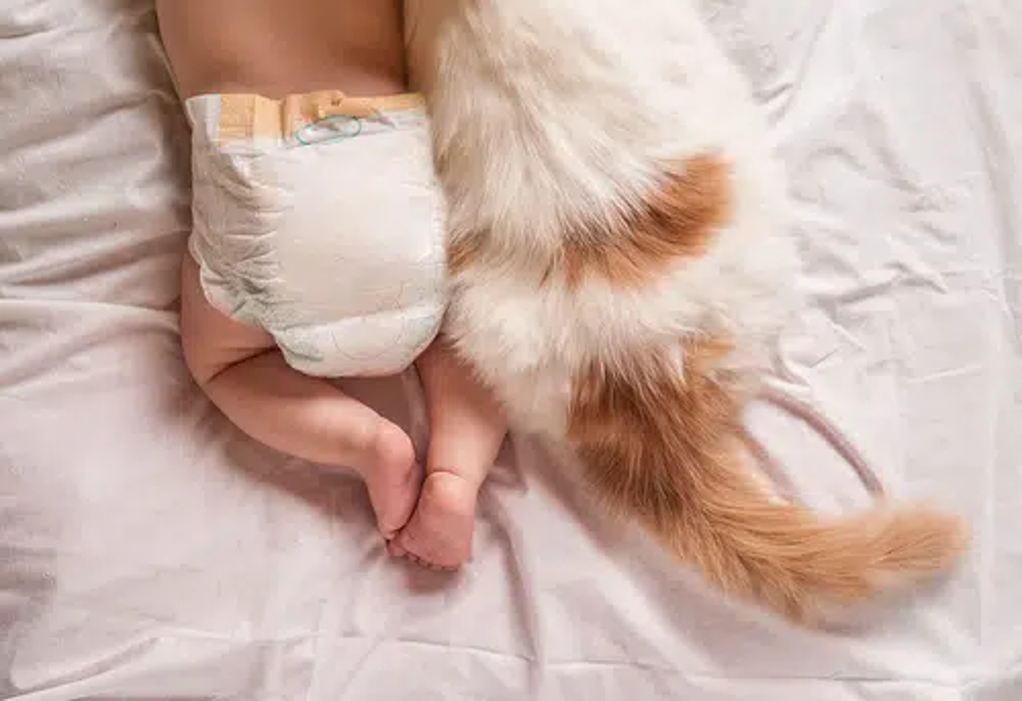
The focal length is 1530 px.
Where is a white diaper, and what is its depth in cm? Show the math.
Location: (321, 225)
Edge pixels: (244, 95), (403, 368)
Size in the image = √((403 − 244)² + (368 − 95)²) = 316 px
Real size ≈ 21.5 cm
Depth = focal length × real size ÷ size in the image = 1530 × 21.5 ÷ 316 = 104.1 cm
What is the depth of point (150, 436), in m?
1.12
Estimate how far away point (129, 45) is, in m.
1.16
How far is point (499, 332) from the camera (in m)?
1.04
